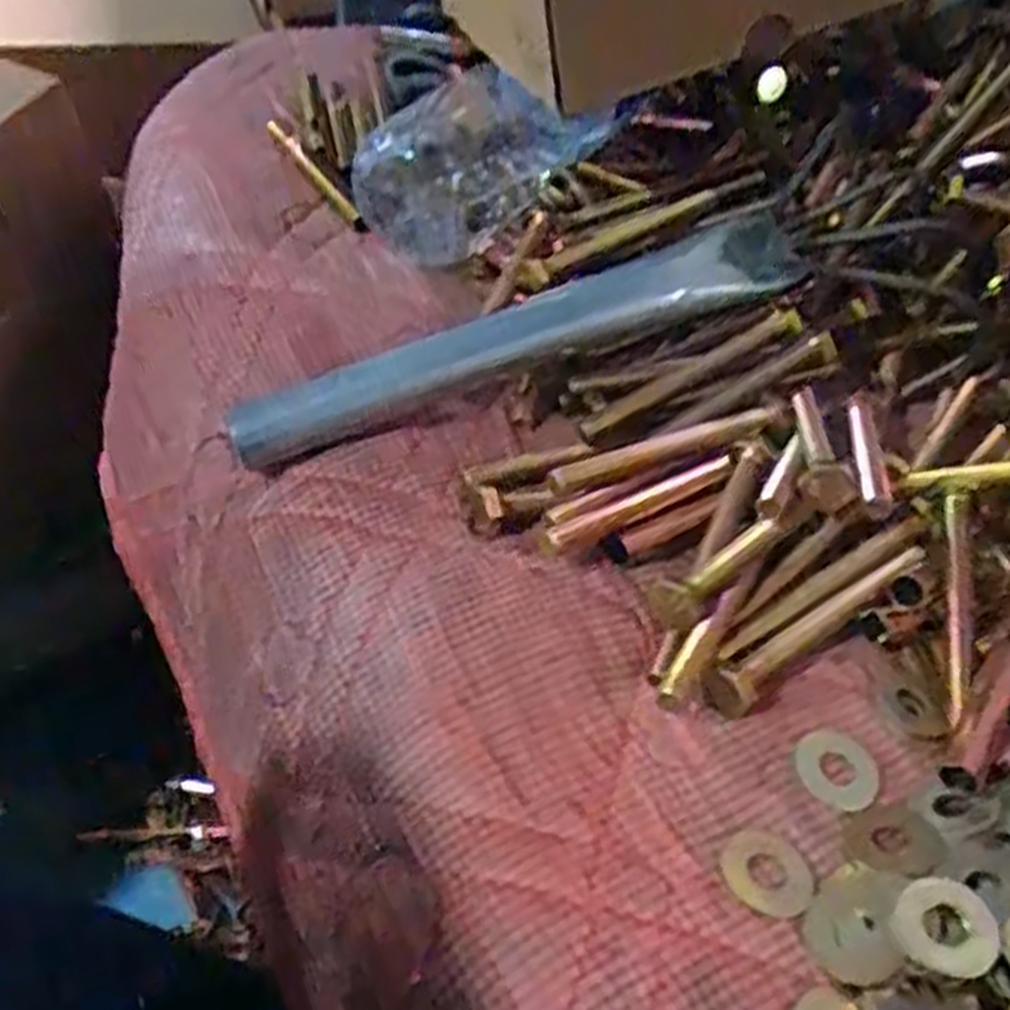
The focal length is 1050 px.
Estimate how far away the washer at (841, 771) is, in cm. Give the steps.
Opposite edges: (794, 767), (878, 767)
True size ≈ 2.4 cm
Size in pixels = 878 - 794 = 84 px
Distance = focal length · true size / size in pixels = 1050 · 2.4 / 84 = 30.0 cm
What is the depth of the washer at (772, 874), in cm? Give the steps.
Opposite edges: (721, 874), (812, 874)
True size ≈ 2.4 cm
Size in pixels = 812 - 721 = 91 px
Distance = focal length · true size / size in pixels = 1050 · 2.4 / 91 = 27.7 cm
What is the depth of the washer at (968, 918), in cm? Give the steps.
Opposite edges: (889, 926), (999, 926)
True size ≈ 2.7 cm
Size in pixels = 999 - 889 = 110 px
Distance = focal length · true size / size in pixels = 1050 · 2.7 / 110 = 25.8 cm
